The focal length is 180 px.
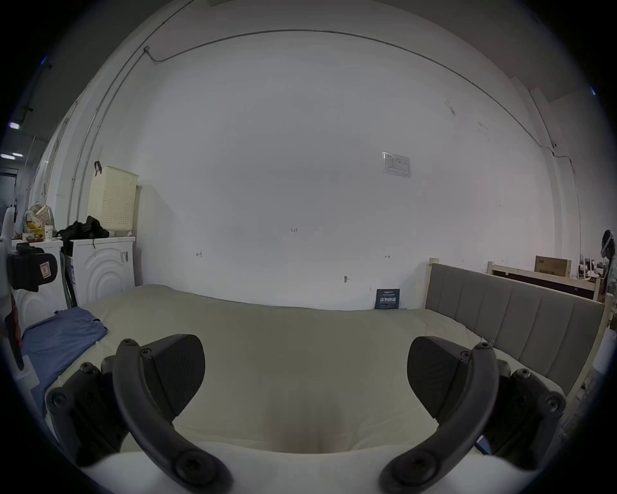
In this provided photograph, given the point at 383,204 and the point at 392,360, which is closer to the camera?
the point at 392,360

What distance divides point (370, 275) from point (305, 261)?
0.42 m

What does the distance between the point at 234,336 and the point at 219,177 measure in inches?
38.52

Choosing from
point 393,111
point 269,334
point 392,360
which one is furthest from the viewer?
point 393,111

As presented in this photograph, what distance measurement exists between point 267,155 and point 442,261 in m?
1.44

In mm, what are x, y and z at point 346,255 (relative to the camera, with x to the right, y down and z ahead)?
(234, 51, 1105)

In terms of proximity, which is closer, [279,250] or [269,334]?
[269,334]

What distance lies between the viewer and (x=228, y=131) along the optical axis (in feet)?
3.46

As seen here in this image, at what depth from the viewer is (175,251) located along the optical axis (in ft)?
3.59

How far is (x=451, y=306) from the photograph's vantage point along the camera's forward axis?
30.46 inches

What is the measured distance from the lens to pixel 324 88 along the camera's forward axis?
1038 mm

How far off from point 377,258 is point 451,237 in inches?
25.51

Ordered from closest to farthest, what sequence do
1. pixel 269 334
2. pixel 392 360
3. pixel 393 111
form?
pixel 392 360
pixel 269 334
pixel 393 111

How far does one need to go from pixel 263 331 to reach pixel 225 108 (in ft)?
5.02

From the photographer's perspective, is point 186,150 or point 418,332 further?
point 186,150

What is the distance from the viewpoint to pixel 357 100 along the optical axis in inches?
41.09

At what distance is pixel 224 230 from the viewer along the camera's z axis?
1.09m

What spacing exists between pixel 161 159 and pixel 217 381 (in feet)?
5.24

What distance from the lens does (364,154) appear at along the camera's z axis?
3.521 ft

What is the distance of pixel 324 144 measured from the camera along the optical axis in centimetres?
106.7

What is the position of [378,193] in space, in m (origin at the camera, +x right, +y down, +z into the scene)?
(0.450, -0.347, 1.088)

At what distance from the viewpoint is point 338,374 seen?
0.48 m

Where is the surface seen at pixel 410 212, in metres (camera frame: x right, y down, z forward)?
(0.688, -0.239, 1.095)
